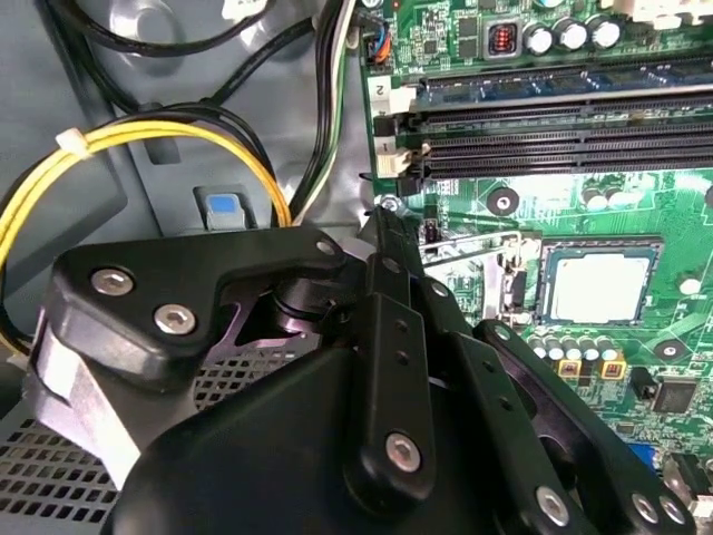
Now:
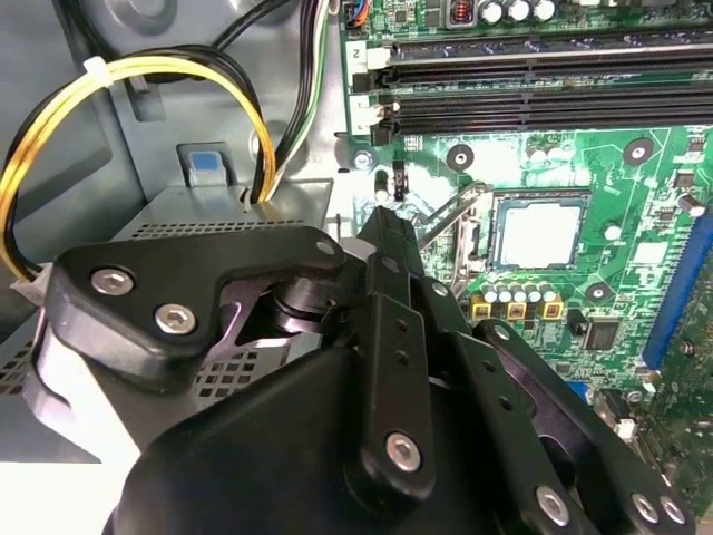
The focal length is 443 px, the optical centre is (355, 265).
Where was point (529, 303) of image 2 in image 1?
[585, 361]
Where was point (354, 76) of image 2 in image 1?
[376, 119]
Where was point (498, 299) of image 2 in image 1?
[548, 356]
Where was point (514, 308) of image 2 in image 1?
[566, 365]
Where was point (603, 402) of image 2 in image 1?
[674, 468]
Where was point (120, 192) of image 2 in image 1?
[137, 237]
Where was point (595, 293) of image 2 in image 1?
[666, 351]
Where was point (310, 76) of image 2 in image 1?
[328, 113]
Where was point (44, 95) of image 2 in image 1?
[48, 149]
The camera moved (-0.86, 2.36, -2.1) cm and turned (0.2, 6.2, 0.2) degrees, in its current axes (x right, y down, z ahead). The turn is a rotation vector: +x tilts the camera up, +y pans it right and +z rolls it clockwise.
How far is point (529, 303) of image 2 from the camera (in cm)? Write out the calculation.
Match in image 1: (585, 361)
Lens distortion: small
Corrected for the turn = (585, 361) rotated by (-0.2, -6.2, -0.2) degrees = (528, 357)
Disparity in y = 357 - 303 = 54 px
Pixels from centre = 357 - 265 = 92 px
Depth = (focal length * move down - pixels from centre * move ahead) / disparity = (443 * 2.36 - 92 * (-2.1)) / 54 = (1045.48 - (-193.2)) / 54 = 1238.68 / 54 = 22.9 cm
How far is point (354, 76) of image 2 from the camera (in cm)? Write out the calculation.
Match in image 1: (376, 119)
Lens distortion: small
Corrected for the turn = (376, 119) rotated by (-0.2, -6.2, -0.2) degrees = (328, 121)
Disparity in y = 121 - 76 = 45 px
Pixels from centre = 121 - 265 = -144 px
Depth = (focal length * move down - pixels from centre * move ahead) / disparity = (443 * 2.36 - (-144) * (-2.1)) / 45 = (1045.48 - 302.4) / 45 = 743.08 / 45 = 16.5 cm
